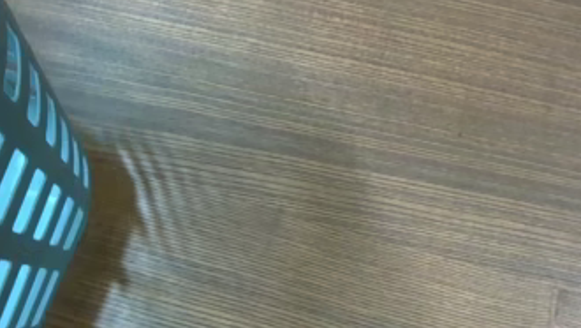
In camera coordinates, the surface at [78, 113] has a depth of 34 centimetres.
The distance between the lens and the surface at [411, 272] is 32 centimetres.
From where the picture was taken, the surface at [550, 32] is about 37 centimetres away.
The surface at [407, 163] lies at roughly 34 centimetres from the camera.
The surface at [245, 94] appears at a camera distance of 35 centimetres.
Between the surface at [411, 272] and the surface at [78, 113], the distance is 21 centimetres.
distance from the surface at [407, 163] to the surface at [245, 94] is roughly 11 centimetres
